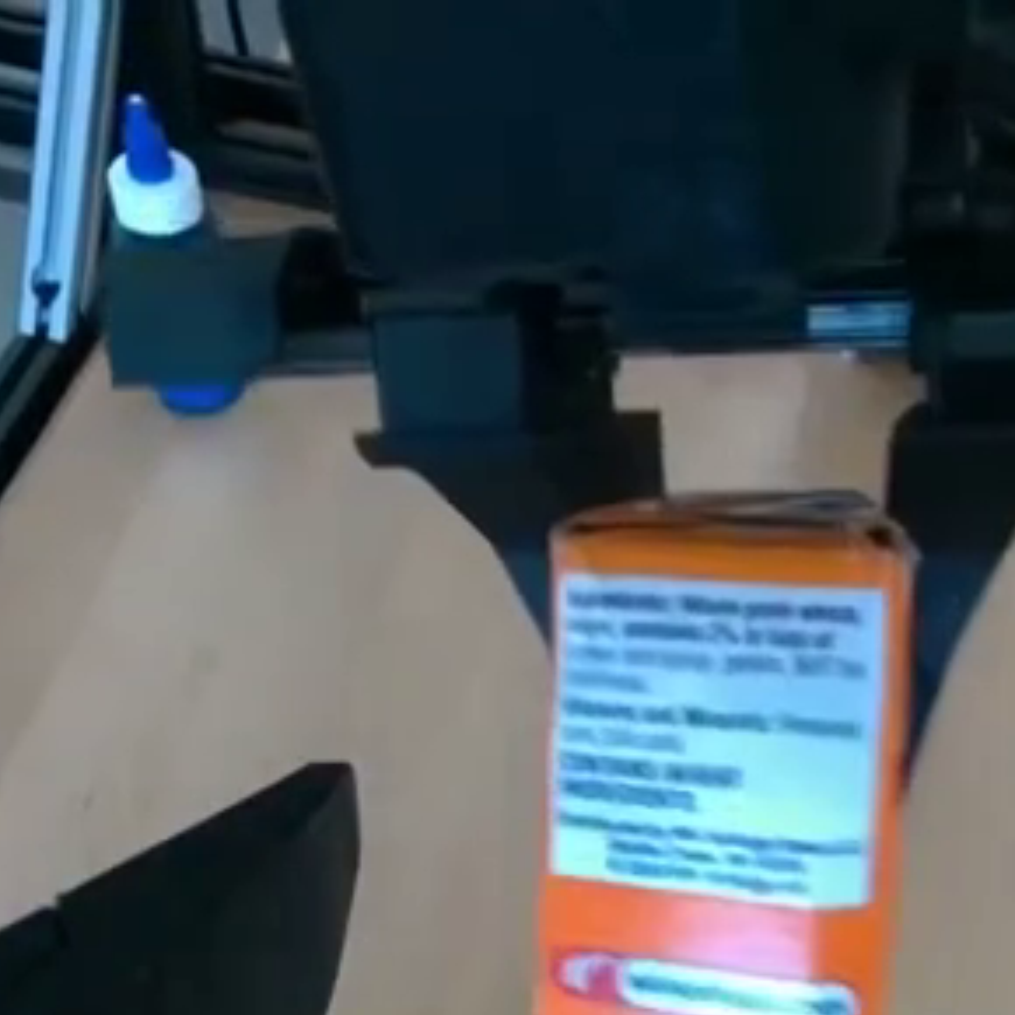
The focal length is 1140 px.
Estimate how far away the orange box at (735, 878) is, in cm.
12.8
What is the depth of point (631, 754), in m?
0.13
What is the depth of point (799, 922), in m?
0.12
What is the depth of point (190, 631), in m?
0.38
